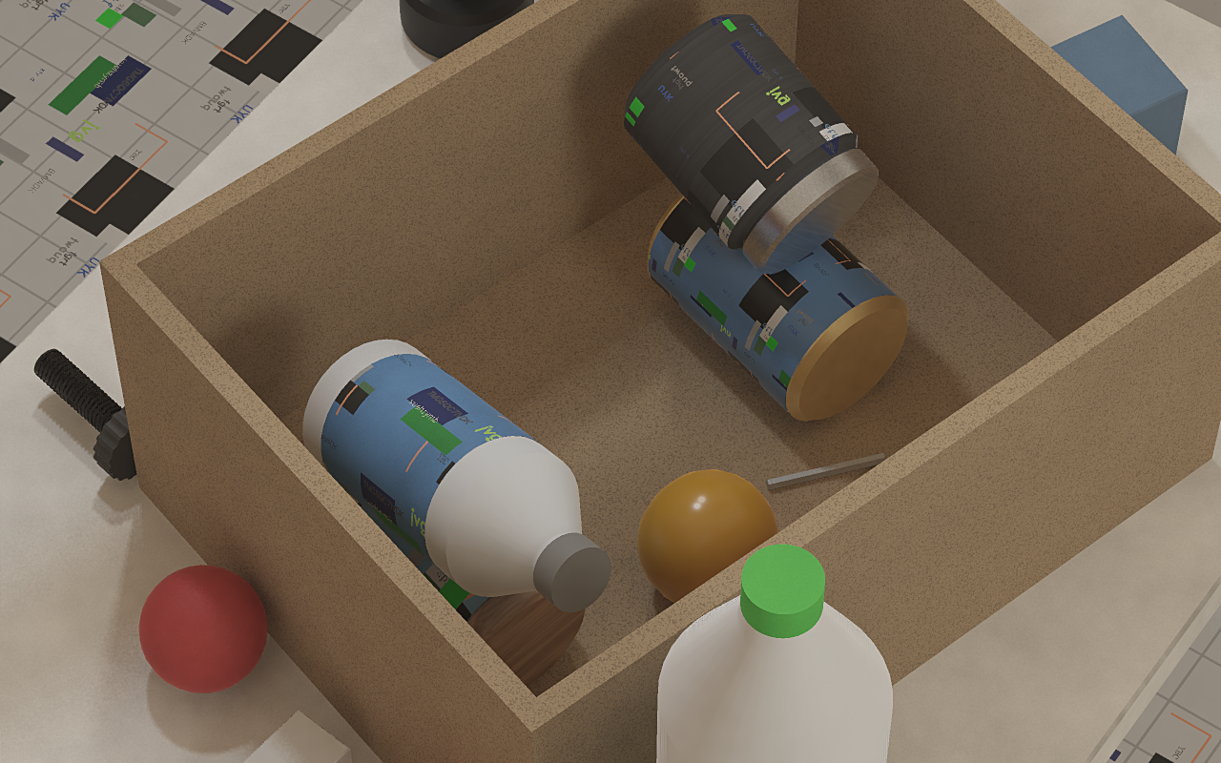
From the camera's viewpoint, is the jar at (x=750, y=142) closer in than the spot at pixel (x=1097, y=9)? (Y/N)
Y
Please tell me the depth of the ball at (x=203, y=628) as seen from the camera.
The z-distance from the camera to the ball at (x=203, y=628) is 163 centimetres.
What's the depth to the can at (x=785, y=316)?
The can at (x=785, y=316) appears at a camera distance of 171 centimetres.
